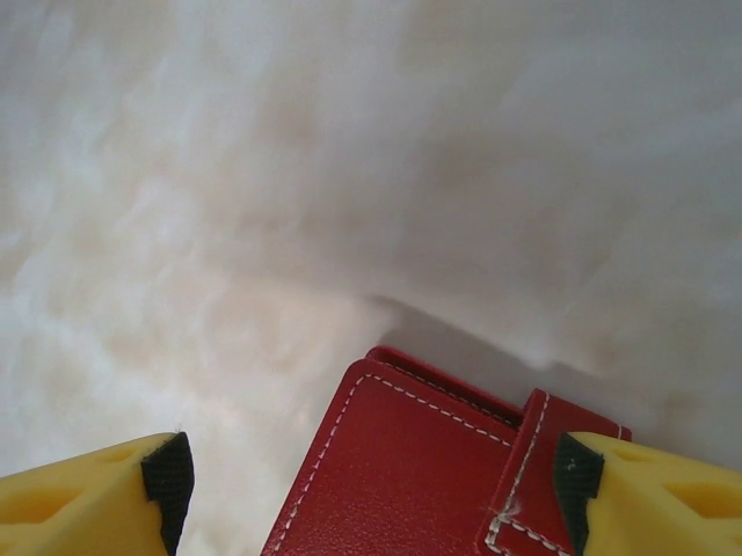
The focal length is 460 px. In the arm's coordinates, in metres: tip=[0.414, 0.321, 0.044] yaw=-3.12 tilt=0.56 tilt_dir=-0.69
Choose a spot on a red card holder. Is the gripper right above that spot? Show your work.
Red card holder: at (423, 463)
Spot straight below the gripper: (399, 429)
Offset right in the picture ~ 0.006 m
Offset up in the picture ~ -0.007 m
Picture right, in the arm's axes = (cos(yaw), sin(yaw)) = (cos(-3.12), sin(-3.12)) = (-1.000, -0.022)
Picture up, in the arm's axes = (-sin(yaw), cos(yaw)) = (0.022, -1.000)
Move = offset right * picture right + offset up * picture up = 0.006 * (-1.000, -0.022) + (-0.007) * (0.022, -1.000) = (-0.006, 0.007) m
Goal = tip + move = (0.414, 0.321) + (-0.006, 0.007) = (0.408, 0.328) m
Length of the move = sqrt((-0.006)**2 + 0.007**2) = 0.009 m
Lined up (within 0.02 m)? 0.009 < 0.02, so yes
